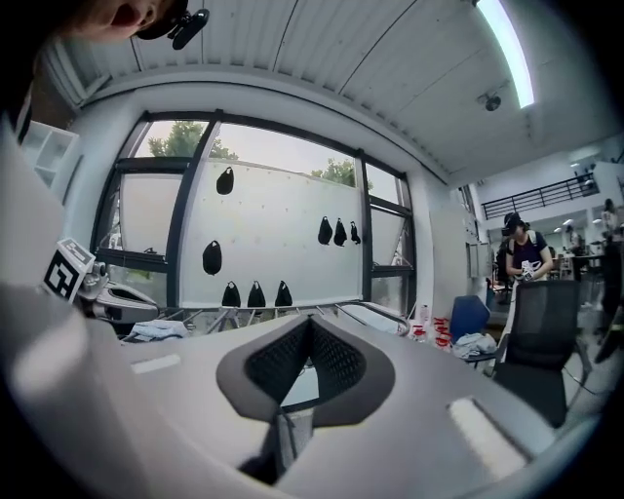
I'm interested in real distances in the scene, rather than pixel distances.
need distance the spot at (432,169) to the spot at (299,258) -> 8.3 feet.
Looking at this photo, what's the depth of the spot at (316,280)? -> 4.2 feet.
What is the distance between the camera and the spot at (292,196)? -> 4.3 feet.
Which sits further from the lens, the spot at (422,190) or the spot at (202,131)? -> The spot at (422,190).
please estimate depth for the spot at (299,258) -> 4.1 feet.
